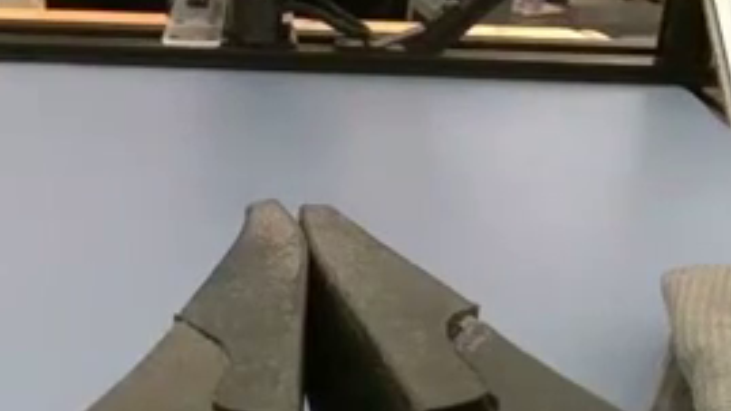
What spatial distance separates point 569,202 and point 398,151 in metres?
0.124

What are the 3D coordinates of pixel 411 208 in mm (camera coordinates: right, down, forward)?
(27, 1, 566)

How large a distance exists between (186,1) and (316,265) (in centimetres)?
80.1

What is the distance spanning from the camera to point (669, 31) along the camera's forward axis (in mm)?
815

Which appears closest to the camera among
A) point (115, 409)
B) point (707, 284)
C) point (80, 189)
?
point (115, 409)

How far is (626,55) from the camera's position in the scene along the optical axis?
84.4 cm

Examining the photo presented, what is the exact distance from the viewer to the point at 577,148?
67.9cm

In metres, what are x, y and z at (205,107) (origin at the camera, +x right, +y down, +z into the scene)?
(-0.128, -0.077, 0.687)

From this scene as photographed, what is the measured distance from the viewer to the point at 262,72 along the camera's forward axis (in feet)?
2.553

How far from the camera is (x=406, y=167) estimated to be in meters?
0.622

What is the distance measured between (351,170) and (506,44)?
30.7 cm

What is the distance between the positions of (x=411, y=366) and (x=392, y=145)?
0.582m

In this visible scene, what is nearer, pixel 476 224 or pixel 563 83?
pixel 476 224

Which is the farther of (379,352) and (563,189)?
(563,189)

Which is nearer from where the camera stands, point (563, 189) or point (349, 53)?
point (563, 189)

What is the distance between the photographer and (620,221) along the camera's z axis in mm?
575

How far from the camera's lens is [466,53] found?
820 millimetres

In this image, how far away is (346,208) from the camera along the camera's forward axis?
0.560 metres

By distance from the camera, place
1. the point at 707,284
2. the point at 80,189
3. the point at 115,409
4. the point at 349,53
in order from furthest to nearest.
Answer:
the point at 349,53 > the point at 80,189 > the point at 707,284 > the point at 115,409

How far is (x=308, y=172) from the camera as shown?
59.9 cm

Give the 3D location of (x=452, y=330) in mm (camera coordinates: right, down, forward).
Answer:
(7, 10, 76)

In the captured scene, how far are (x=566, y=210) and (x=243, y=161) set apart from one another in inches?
8.33
